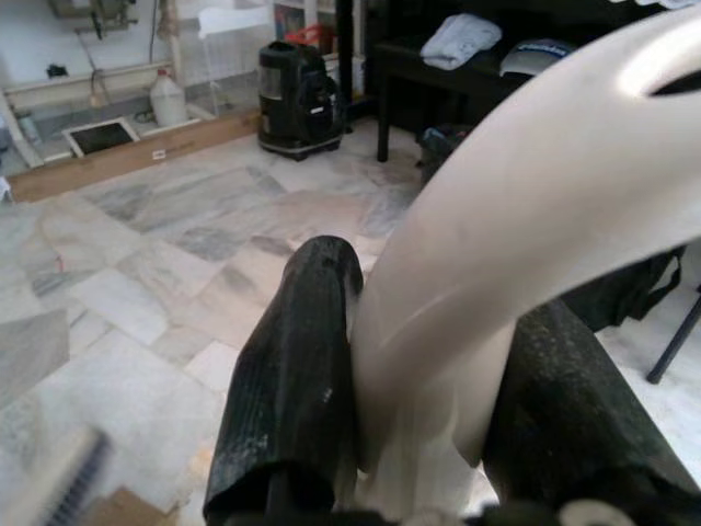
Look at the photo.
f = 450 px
Report the depth value at the dustpan at pixel (516, 252). Round it. Tell me briefly.
11 centimeters, roughly.

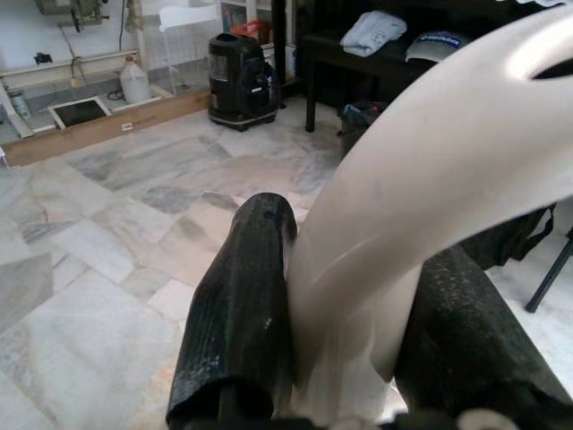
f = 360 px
Report the depth value at the pale handle at pixel (421, 206). Round it. Tell me briefly.
7 centimeters, roughly.

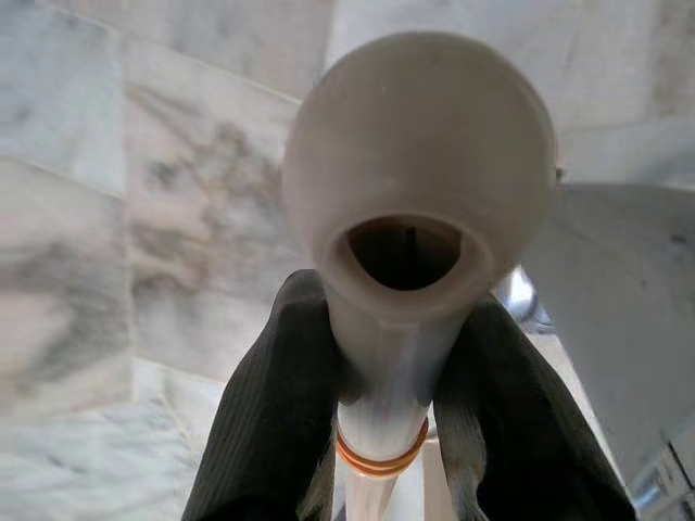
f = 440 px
Report the depth value at the point at (141, 338). Round it. Tell me briefly.
73 centimeters, roughly.

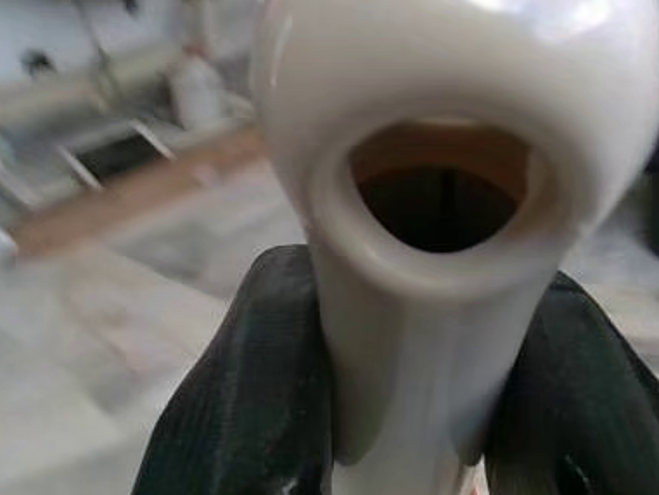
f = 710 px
Report the depth value at the brush at pixel (462, 127). Round it. Tell me briefly.
6 centimeters, roughly.

